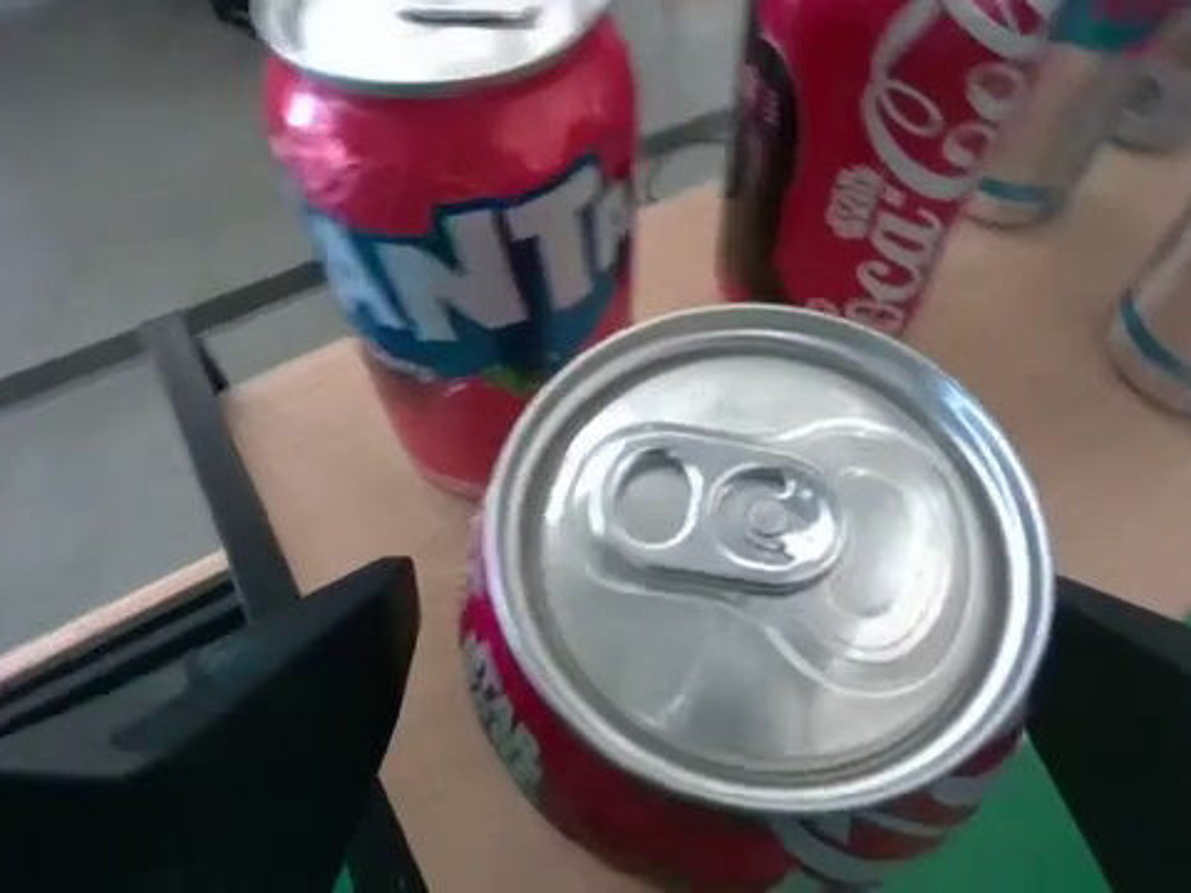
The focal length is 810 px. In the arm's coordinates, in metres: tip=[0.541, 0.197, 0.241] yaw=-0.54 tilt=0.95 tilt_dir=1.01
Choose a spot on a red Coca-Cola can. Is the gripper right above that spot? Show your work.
Red Coca-Cola can: pixel (762, 596)
Where the gripper would land: (707, 594)
Offset right in the picture ≈ 0.002 m
Offset up in the picture ≈ -0.013 m
Picture right, in the arm's axes = (cos(yaw), sin(yaw)) = (cos(-0.54), sin(-0.54)) = (0.858, -0.514)
Picture up, in the arm's axes = (-sin(yaw), cos(yaw)) = (0.514, 0.858)
Move = offset right * picture right + offset up * picture up = 0.002 * (0.858, -0.514) + (-0.013) * (0.514, 0.858) = (-0.005, -0.012) m
New position = tip + move = (0.541, 0.197) + (-0.005, -0.012) = (0.536, 0.185) m
Length of the move = sqrt((-0.005)^2 + (-0.012)^2) = 0.013 m
Lined up (within 0.02 m)? 0.013 < 0.02, so yes
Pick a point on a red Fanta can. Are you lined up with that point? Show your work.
Red Fanta can: pixel (455, 236)
Where the gripper would land: (707, 594)
Offset right in the picture ≈ -0.039 m
Offset up in the picture ≈ 0.056 m
Picture right, in the arm's axes = (cos(yaw), sin(yaw)) = (cos(-0.54), sin(-0.54)) = (0.858, -0.514)
Picture up, in the arm's axes = (-sin(yaw), cos(yaw)) = (0.514, 0.858)
Move = offset right * picture right + offset up * picture up = -0.039 * (0.858, -0.514) + 0.056 * (0.514, 0.858) = (-0.005, 0.068) m
New position = tip + move = (0.541, 0.197) + (-0.005, 0.068) = (0.536, 0.265) m
Length of the move = sqrt((-0.005)^2 + 0.068^2) = 0.068 m
Lined up (within 0.02 m)? 0.068 >= 0.02, so no
